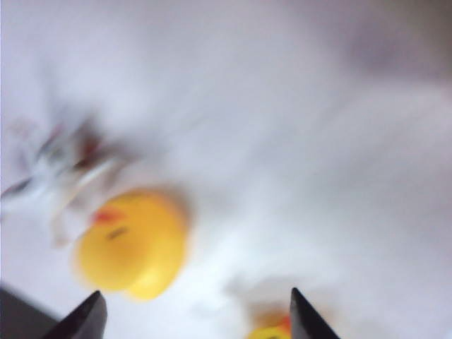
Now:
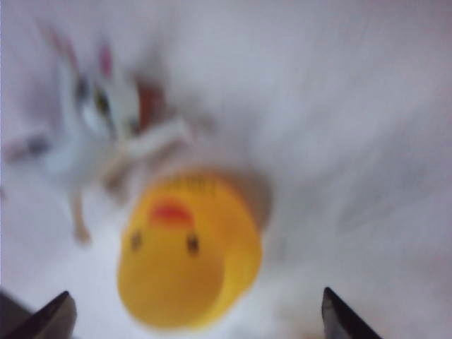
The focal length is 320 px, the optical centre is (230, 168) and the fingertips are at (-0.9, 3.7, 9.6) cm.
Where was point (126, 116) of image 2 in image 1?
[67, 164]
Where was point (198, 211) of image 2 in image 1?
[129, 213]
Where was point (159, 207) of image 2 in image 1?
[101, 214]
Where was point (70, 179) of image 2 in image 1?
[42, 204]
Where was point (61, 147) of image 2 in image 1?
[33, 187]
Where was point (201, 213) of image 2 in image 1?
[131, 214]
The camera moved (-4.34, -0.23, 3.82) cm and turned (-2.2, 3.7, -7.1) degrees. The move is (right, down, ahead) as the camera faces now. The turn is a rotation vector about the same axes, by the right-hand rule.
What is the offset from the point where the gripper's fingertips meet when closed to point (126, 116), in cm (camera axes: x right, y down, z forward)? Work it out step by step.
In image 1: (67, 164)
Lens distortion: small
Without the rotation = (67, 164) rotated by (2.2, -3.7, 7.1) degrees = (42, 129)
Parallax in x = 42 - 126 = -84 px
Pixels from centre = 42 - 230 = -188 px
Depth = (focal length × move right - pixels from centre × move ahead) / parallax = (320 × (-4.34) - (-188) × 3.82) / (-84) = (-1388.8 - (-718.16)) / (-84) = -670.64 / (-84) = 8.0 cm
Right of the camera = (x - centre x) × depth / focal length = (126 - 230) × 8.0 / 320 = -2.6 cm
Down from the camera = (y - centre y) × depth / focal length = (116 - 168) × 8.0 / 320 = -1.3 cm
From the fingertips = (right, down, depth) - fingertips = (-2.6, -1.3, 8.0) - (-0.9, 3.7, 9.6) = (-1.7, -5.0, -1.6) cm
Between the fingers? no
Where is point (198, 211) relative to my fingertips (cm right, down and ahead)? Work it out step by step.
In image 1: (129, 213)
Lens distortion: small
Without the rotation = (129, 213) rotated by (2.2, -3.7, 7.1) degrees = (102, 187)
Parallax in x = 102 - 198 = -96 px
Pixels from centre = 102 - 230 = -128 px
Depth = (focal length × move right - pixels from centre × move ahead) / parallax = (320 × (-4.34) - (-128) × 3.82) / (-96) = (-1388.8 - (-488.96)) / (-96) = -899.84 / (-96) = 9.4 cm
Right of the camera = (x - centre x) × depth / focal length = (198 - 230) × 9.4 / 320 = -0.9 cm
Down from the camera = (y - centre y) × depth / focal length = (211 - 168) × 9.4 / 320 = 1.3 cm
From the fingertips = (right, down, depth) - fingertips = (-0.9, 1.3, 9.4) - (-0.9, 3.7, 9.6) = (0.0, -2.4, -0.2) cm
Between the fingers? no
